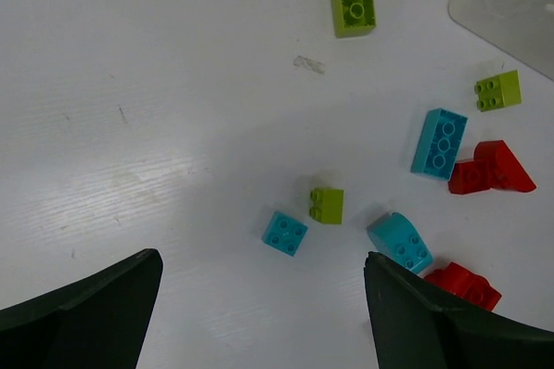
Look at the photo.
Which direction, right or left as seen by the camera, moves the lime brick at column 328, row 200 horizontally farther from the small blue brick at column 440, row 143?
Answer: Left.
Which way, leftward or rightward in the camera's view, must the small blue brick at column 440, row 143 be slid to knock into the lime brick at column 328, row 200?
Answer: Leftward.
